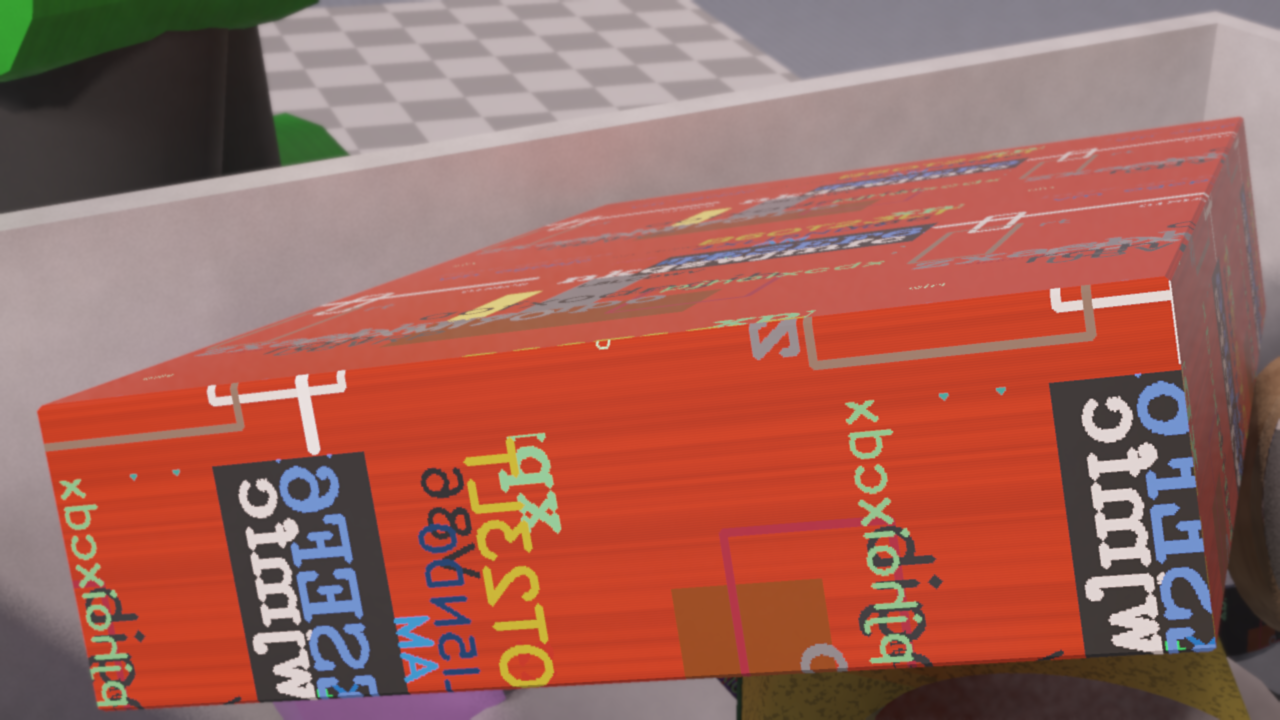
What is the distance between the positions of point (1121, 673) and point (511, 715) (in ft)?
0.708

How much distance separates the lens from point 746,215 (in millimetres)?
517

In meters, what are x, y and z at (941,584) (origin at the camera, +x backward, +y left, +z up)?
(-0.314, -0.046, -0.035)

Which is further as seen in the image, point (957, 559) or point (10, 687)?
point (10, 687)

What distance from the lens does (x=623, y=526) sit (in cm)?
32.9

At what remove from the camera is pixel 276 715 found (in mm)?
653

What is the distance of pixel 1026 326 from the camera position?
302mm

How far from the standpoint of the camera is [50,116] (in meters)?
0.609

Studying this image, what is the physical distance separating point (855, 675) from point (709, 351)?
12.9 centimetres

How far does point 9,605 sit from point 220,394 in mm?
272

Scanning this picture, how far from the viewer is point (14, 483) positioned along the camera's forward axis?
0.574m

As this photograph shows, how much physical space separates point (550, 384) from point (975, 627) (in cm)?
7.7

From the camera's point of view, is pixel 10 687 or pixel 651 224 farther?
pixel 10 687

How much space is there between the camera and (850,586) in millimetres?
318

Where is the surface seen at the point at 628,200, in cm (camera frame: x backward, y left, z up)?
(-65.5, 0.4, 5.1)

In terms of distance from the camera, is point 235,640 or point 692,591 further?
point 235,640

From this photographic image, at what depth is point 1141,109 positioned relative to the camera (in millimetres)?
772
